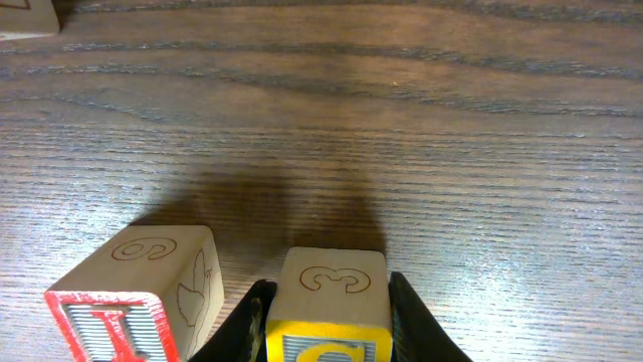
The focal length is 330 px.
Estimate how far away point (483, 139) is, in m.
0.084
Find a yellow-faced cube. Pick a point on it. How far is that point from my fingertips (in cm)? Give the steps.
Where the fingertips would meet: at (318, 297), depth ≈ 9.5 cm
Yellow-faced cube: at (329, 315), depth ≈ 7.6 cm
Forward = object depth - fingertip depth = 7.6 - 9.5 = -1.9 cm
Right of the fingertips ≈ 0.3 cm
Down from the fingertips ≈ -0.2 cm
Distance = sqrt(forward^2 + right^2 + down^2) = sqrt((-1.9)^2 + 0.3^2 + (-0.2)^2) = 1.9 cm
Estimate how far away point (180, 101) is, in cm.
8.7
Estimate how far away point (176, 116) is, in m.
0.089
